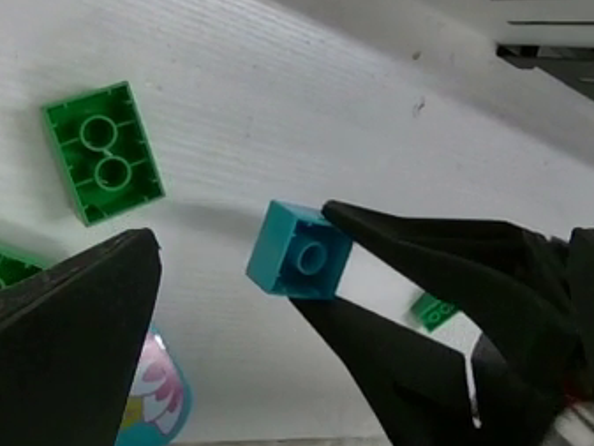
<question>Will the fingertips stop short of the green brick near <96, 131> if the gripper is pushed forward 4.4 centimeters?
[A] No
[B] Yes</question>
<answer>[B] Yes</answer>
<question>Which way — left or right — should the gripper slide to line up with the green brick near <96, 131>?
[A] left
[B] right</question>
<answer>[A] left</answer>
